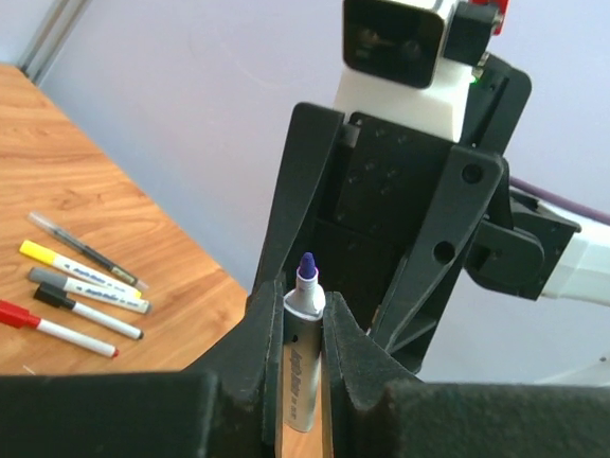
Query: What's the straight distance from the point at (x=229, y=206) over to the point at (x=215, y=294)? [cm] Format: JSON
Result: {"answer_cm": 18.2}
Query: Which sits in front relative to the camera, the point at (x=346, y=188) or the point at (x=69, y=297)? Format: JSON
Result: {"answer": "point at (x=346, y=188)"}
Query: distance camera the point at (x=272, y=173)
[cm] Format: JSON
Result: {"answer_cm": 72.4}
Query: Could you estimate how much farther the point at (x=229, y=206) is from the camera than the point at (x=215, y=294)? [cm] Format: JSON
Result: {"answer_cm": 13.3}
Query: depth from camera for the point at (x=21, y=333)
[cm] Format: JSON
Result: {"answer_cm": 36.0}
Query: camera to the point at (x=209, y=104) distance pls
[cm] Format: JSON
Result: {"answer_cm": 72.6}
